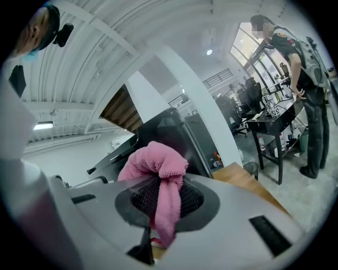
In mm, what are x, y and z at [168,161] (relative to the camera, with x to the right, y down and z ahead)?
(1, 30, 83)

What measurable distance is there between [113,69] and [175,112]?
6.696 feet

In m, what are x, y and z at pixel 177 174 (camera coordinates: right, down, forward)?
(0.011, 0.045, 0.080)

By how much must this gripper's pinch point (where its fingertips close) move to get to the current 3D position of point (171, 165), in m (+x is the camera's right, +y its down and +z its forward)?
(0.011, -0.020, -0.026)

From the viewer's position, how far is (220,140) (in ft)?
2.74

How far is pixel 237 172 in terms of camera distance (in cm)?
43.5

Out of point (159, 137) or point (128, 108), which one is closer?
point (159, 137)

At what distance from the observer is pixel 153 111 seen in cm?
180.9

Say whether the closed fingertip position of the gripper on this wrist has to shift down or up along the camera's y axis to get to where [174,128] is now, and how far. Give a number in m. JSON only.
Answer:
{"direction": "up", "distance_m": 0.060}

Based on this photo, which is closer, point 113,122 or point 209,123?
point 209,123

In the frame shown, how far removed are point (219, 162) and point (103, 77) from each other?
2858mm

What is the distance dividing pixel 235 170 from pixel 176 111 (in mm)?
679

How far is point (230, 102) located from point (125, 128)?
330.6 centimetres

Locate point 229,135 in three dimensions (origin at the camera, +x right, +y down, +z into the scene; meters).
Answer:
(0.715, 0.014, 0.791)

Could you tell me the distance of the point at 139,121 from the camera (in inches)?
107.42

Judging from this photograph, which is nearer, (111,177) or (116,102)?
(111,177)

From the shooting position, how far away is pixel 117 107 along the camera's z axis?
83.07 inches

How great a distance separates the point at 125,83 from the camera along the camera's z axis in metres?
1.45

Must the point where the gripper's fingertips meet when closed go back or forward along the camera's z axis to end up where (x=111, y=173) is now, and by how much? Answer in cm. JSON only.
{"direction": "forward", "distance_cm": 4.7}

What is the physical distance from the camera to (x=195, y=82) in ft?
2.76

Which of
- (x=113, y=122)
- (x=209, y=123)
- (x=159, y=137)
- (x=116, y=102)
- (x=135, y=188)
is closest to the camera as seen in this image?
(x=135, y=188)

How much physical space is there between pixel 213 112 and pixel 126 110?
239.1cm

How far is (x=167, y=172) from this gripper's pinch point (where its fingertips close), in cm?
3.3

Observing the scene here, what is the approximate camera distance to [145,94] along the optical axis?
1.92 meters

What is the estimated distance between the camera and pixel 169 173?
7.7cm

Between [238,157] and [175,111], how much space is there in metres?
1.14

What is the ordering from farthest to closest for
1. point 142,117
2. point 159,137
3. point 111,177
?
point 142,117 > point 111,177 > point 159,137
